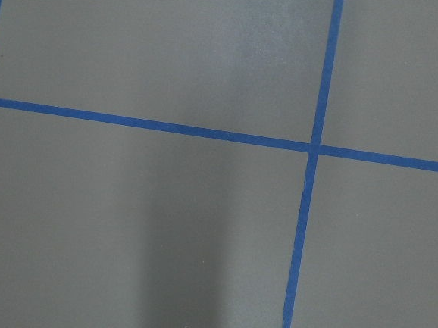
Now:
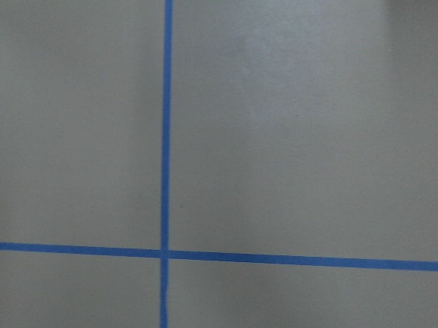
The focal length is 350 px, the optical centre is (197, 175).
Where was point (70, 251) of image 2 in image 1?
out of view
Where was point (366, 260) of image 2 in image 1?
[160, 124]
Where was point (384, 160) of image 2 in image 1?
[193, 30]
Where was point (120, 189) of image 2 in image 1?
out of view
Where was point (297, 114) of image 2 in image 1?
out of view
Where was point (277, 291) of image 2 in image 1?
[77, 145]
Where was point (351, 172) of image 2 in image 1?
[161, 39]
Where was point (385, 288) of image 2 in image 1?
[173, 152]
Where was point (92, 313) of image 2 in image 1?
out of view
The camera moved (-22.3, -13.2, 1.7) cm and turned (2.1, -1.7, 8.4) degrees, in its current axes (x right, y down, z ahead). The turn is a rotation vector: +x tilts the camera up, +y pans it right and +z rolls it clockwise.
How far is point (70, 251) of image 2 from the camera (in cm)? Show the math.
Match in image 1: out of view, so can't triangulate
Depth by eye ≈ 44.0 cm
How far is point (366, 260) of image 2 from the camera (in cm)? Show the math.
Match in image 1: (160, 124)
Lens distortion: small
Without the rotation = (160, 124) rotated by (-2.1, 1.7, -8.4) degrees = (165, 142)
Parallax in x = 165 - 366 = -201 px
Pixels from centre = 165 - 197 = -32 px
Depth = (focal length · move right - pixels from centre · move ahead) / parallax = (350 · (-22.3) - (-32) · 1.7) / (-201) = (-7805 - (-54.4)) / (-201) = -7750.6 / (-201) = 38.6 cm
